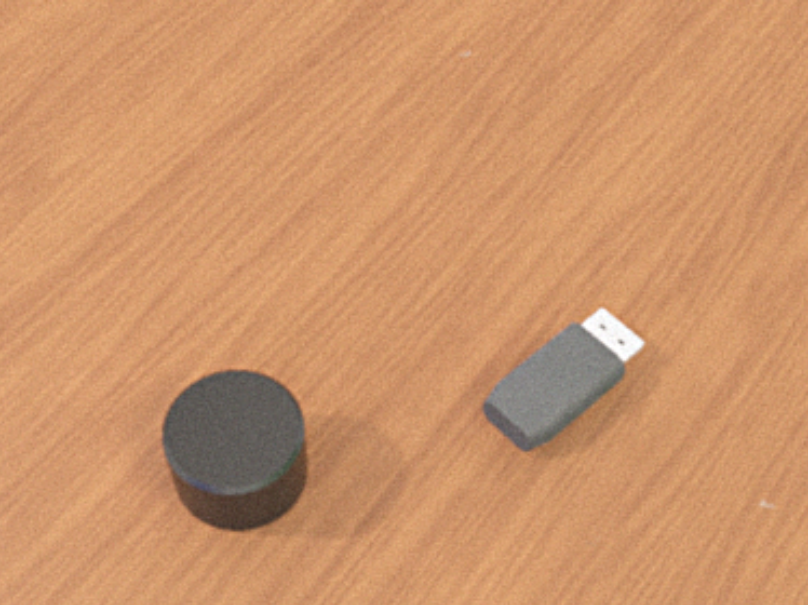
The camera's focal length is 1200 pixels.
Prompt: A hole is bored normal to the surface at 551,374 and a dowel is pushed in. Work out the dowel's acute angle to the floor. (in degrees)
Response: about 90 deg

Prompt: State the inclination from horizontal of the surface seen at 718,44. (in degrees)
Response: about 0 deg

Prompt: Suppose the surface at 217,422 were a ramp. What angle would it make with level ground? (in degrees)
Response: about 0 deg

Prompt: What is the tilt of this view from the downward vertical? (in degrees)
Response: about 35 deg

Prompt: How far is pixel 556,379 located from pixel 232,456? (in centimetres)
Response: about 8 centimetres

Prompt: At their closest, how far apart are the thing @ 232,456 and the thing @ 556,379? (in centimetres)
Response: about 4 centimetres

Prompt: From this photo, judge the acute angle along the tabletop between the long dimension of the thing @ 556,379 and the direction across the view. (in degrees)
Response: about 43 deg

